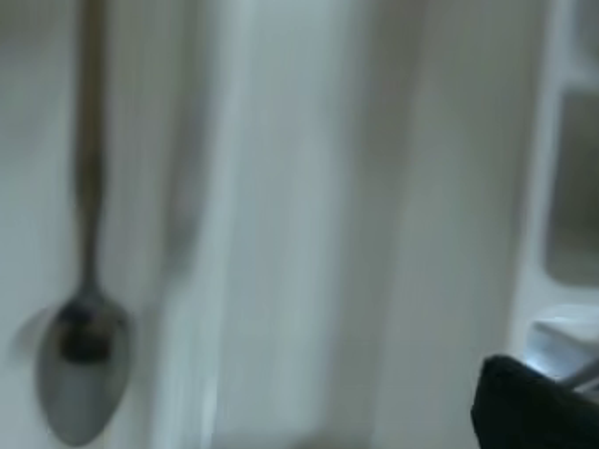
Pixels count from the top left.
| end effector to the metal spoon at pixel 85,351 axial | 6.2 centimetres. |
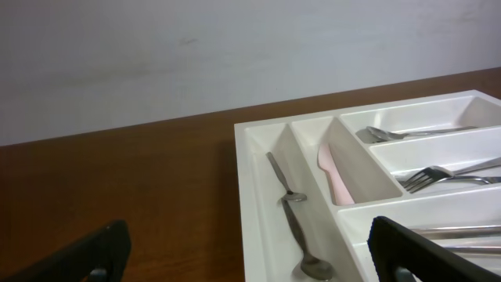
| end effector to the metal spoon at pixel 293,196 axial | 20.2 centimetres. |
